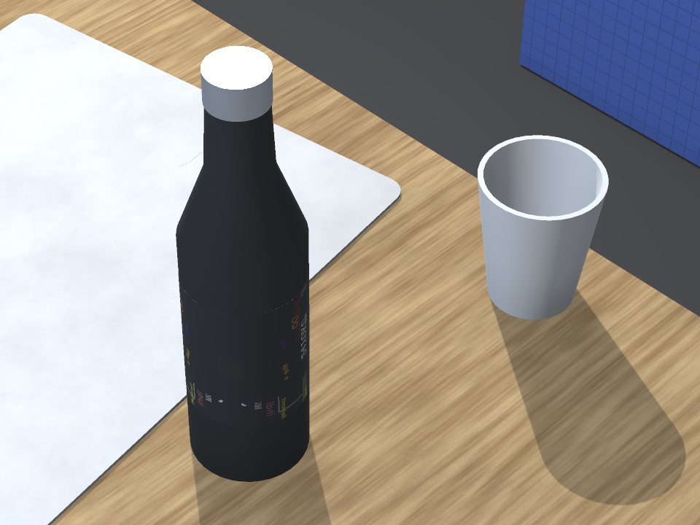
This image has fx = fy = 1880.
Which is closer: the cup at (534,245), the bottle at (243,283)? Answer in a sentence.
I'd say the bottle.
So how far away from us is pixel (459,224) in this picture? Tell me briefly.
Roughly 106 cm from the viewpoint.
How far is pixel (568,55) from me, looking through this camera? Answer in a sentence.
Pixel (568,55) sits about 237 cm away.
Tell me how far into the scene pixel (601,224) sits, measured from the camera. Tell me briefly.
Looks like 223 cm.
Does pixel (679,63) or pixel (325,368) sit farther from the camera? Answer in a sentence.
Pixel (679,63) is further.
Tell me how far it is between the cup at (534,245) and the bottle at (243,283). Answer in a sentence.
I'd say 19 cm.
What's the camera's distance to pixel (216,138)? Answer in a sentence.
It's 79 cm away.
Work out how far pixel (115,391) is from the camera's viewpoint. Answer in a sentence.
It's 96 cm away.
